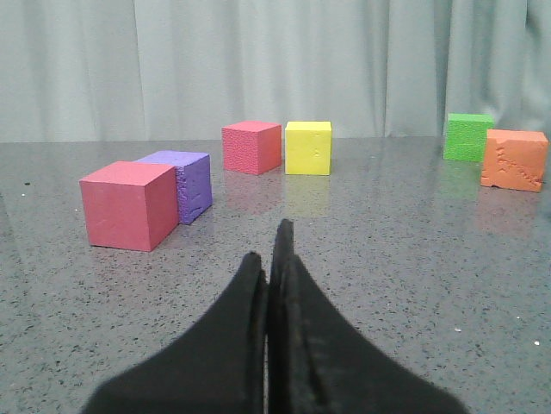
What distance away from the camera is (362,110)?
77.6cm

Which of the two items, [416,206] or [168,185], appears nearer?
[168,185]

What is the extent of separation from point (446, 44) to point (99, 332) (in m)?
0.721

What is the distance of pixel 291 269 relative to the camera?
102 mm

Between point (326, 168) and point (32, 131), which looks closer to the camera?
point (326, 168)

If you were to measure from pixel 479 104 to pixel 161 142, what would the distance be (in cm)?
59.3

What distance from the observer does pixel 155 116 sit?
76.7 centimetres

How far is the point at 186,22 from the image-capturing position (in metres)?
0.718

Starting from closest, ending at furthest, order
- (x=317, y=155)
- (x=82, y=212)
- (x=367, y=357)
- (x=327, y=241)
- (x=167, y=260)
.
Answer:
1. (x=367, y=357)
2. (x=167, y=260)
3. (x=327, y=241)
4. (x=82, y=212)
5. (x=317, y=155)

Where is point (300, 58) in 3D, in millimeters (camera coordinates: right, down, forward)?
(42, -227, 741)

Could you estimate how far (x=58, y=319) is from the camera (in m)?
0.278

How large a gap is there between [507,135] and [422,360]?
14.52 inches

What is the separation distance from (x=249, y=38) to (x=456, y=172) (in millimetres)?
405

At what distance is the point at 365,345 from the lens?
0.071 metres

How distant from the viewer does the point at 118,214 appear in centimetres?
35.9

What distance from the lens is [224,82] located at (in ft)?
2.472

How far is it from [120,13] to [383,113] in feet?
1.599

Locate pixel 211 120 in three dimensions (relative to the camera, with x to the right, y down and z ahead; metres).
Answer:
(-0.119, -0.124, 0.774)

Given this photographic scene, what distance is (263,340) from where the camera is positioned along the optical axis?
0.091 m

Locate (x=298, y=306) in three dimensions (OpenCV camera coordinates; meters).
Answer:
(0.004, 0.023, 0.082)

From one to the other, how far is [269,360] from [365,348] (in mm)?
34

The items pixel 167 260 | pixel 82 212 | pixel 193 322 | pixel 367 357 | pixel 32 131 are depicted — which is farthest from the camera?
pixel 32 131

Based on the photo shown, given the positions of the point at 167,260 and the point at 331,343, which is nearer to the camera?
the point at 331,343
